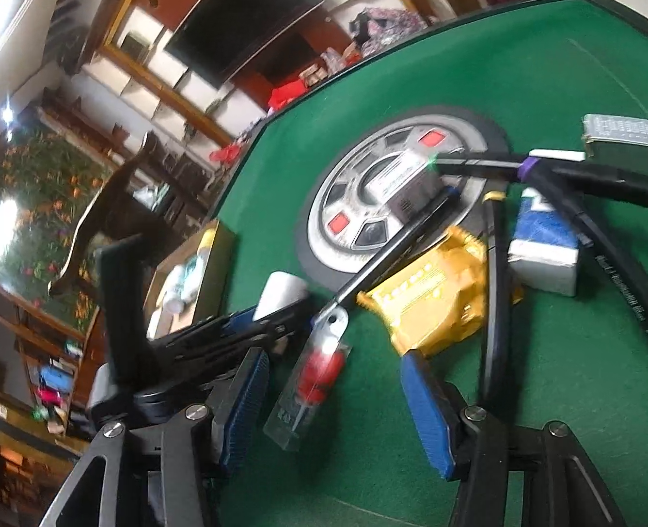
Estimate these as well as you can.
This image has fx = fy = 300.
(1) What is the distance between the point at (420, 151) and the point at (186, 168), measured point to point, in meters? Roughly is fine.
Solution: 1.93
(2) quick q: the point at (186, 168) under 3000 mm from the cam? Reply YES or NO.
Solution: YES
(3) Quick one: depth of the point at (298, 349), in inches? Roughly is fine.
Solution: 9
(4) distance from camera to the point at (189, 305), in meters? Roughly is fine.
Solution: 0.41
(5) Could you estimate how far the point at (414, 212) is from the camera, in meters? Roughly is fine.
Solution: 0.20
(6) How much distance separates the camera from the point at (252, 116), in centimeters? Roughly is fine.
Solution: 253
